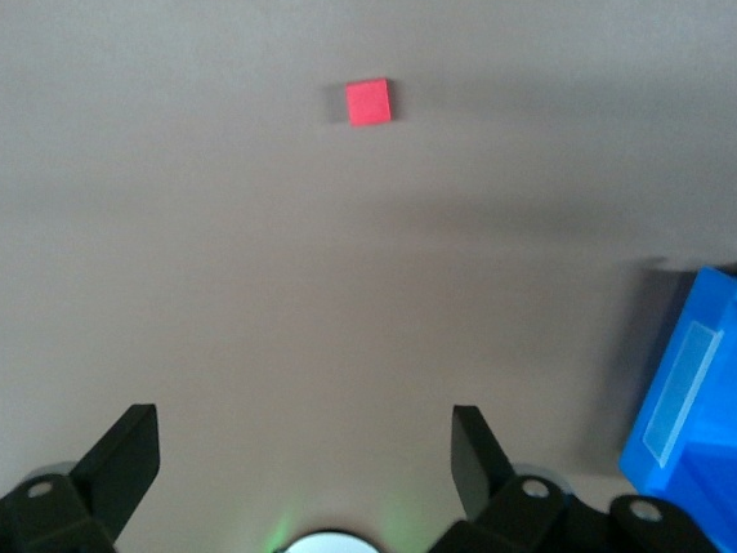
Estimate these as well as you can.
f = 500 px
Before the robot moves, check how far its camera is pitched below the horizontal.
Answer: 65 degrees
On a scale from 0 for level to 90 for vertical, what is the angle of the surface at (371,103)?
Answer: 14 degrees
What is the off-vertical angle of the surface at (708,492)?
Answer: 4 degrees
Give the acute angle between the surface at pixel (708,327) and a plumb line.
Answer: 8 degrees
